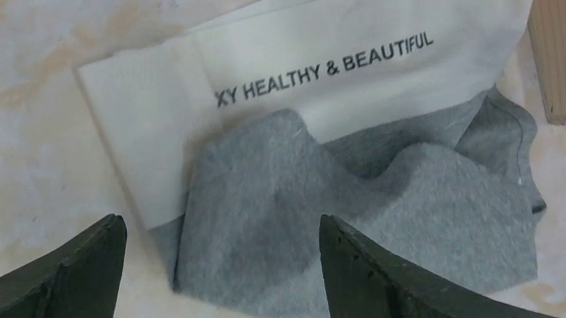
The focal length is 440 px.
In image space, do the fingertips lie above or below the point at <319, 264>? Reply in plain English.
In the photo, the fingertips are above the point at <319, 264>.
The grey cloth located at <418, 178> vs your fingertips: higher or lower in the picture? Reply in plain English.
The grey cloth located at <418, 178> is higher in the picture.
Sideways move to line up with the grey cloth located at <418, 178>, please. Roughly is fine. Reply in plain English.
Relative to the jaws, the side-to-side position of the grey cloth located at <418, 178> is 9 cm right.
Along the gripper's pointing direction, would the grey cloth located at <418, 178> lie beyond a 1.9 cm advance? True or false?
true
